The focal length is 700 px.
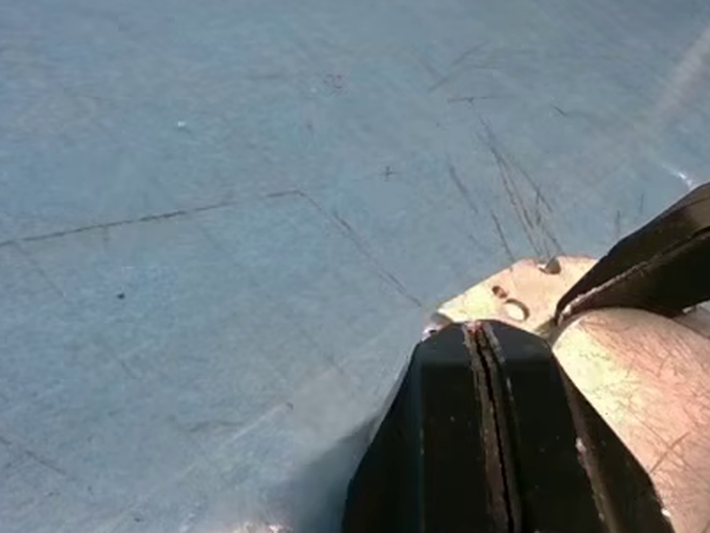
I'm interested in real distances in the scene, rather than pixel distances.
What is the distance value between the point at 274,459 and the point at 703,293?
89 mm

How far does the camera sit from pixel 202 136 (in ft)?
0.613

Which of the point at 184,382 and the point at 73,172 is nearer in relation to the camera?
the point at 184,382

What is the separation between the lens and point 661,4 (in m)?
0.408

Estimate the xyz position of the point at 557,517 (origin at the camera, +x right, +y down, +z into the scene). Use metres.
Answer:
(0.018, 0.023, 0.061)

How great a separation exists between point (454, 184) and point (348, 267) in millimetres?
57

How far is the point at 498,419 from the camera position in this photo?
0.240 ft

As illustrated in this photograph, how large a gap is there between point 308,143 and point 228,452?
0.099 meters

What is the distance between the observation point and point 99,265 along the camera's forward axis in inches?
5.84

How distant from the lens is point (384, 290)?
171mm

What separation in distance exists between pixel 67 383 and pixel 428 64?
0.589ft

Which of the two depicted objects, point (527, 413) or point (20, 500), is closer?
point (527, 413)

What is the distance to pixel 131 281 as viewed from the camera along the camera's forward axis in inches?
5.83

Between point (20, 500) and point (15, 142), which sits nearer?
point (20, 500)

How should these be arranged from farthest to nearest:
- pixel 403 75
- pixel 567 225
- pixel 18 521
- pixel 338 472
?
pixel 403 75 → pixel 567 225 → pixel 338 472 → pixel 18 521

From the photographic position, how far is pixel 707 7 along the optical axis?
0.443 m

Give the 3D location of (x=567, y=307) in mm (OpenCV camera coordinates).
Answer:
(40, 8, 127)

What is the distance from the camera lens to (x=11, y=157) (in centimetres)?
16.1

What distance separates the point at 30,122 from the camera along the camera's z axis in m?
0.170

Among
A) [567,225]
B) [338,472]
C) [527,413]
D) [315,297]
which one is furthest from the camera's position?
[567,225]

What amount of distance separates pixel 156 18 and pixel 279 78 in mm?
42

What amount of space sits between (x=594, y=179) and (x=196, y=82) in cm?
13.8

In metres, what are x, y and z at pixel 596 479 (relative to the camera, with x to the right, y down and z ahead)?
(0.023, 0.021, 0.066)
